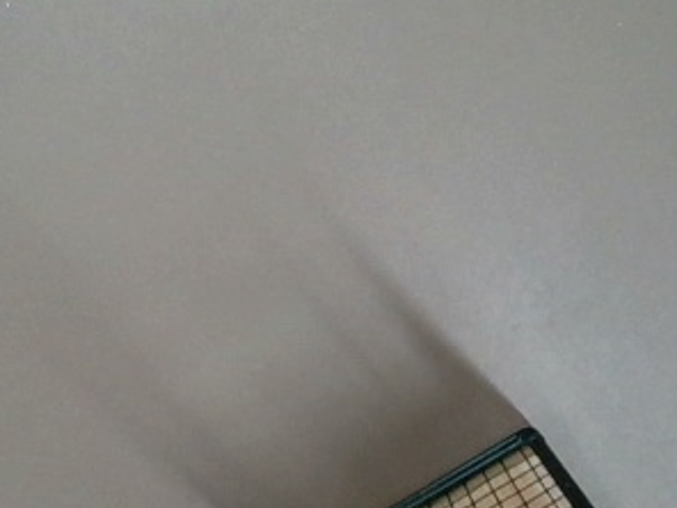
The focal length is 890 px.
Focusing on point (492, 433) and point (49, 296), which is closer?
point (49, 296)

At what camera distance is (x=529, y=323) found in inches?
20.39

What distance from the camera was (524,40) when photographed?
484 mm

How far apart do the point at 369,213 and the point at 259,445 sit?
5.94 inches

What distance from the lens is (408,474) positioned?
53.4 centimetres

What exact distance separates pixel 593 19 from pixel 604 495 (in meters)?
0.28

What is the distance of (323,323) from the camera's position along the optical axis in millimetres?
507

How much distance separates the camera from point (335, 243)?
0.50 m

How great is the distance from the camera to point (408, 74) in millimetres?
482

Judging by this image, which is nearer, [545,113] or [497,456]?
[545,113]

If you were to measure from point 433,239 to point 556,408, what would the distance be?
0.13 metres

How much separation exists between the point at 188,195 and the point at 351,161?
0.293 feet

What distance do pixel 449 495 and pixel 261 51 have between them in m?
0.28

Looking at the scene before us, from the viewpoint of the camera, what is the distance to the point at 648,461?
544 millimetres

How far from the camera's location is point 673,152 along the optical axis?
504mm

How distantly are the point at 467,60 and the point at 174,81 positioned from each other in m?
0.15

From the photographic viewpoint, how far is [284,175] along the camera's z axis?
0.49 meters

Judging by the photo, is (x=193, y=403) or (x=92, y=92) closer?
(x=92, y=92)

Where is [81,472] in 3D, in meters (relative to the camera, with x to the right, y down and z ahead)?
(-0.155, 0.131, 0.513)

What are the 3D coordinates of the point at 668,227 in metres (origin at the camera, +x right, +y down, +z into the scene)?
(0.184, -0.013, 0.513)

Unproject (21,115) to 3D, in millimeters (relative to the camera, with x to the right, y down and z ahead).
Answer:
(-166, -72, 467)
